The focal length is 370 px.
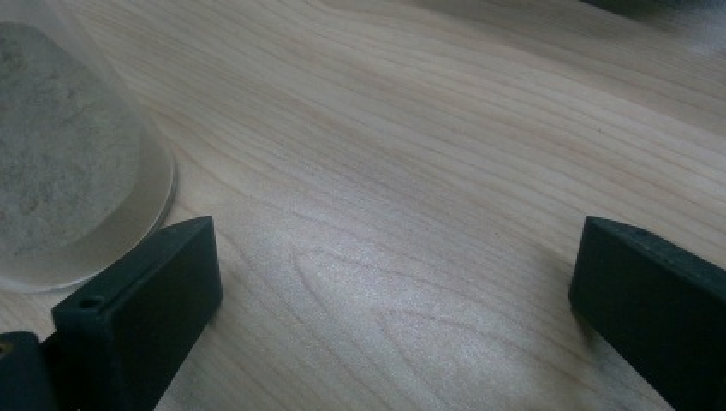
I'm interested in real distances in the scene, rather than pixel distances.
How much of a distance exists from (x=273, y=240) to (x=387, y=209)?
0.03 m

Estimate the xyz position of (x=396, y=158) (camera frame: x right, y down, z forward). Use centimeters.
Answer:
(1.0, -1.3, 10.5)

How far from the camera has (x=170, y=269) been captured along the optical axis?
60 mm

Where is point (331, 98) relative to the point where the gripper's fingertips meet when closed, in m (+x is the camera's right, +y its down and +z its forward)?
(-0.018, -0.040, 0.004)

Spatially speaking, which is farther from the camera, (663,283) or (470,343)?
(470,343)

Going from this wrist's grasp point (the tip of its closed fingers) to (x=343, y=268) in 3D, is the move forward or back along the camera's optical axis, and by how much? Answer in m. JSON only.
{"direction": "back", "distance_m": 0.022}

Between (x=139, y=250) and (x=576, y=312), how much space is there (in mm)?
91

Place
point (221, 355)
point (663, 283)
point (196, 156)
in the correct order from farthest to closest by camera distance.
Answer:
1. point (196, 156)
2. point (221, 355)
3. point (663, 283)

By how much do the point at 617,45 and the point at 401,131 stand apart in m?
0.09

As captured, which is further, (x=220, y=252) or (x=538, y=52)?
(x=538, y=52)

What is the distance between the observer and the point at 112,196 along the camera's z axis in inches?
3.20

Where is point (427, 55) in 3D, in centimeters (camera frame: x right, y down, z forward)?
(2.2, -5.0, 12.5)

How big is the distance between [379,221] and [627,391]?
2.55 inches

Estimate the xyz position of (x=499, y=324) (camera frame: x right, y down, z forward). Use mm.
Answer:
(31, 27, 84)

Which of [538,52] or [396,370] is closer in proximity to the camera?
[396,370]

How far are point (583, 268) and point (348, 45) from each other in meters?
0.10

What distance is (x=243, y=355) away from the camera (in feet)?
0.27

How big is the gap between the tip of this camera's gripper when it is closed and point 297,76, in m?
0.06

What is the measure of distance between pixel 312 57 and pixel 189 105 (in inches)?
1.67

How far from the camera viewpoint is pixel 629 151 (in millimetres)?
106

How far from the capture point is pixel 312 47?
127 millimetres

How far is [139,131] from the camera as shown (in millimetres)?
88

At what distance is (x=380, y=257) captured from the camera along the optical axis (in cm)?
9.2

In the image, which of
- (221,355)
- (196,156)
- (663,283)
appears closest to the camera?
(663,283)

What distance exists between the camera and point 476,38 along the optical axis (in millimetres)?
129

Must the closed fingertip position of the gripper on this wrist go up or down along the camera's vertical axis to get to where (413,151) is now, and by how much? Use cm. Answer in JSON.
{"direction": "up", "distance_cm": 2.2}

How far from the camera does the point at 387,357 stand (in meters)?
0.08
